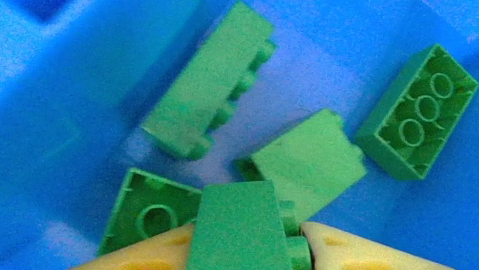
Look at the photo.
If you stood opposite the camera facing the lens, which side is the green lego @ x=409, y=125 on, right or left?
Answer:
left
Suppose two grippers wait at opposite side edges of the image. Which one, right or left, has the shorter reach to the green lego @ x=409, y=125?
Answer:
right
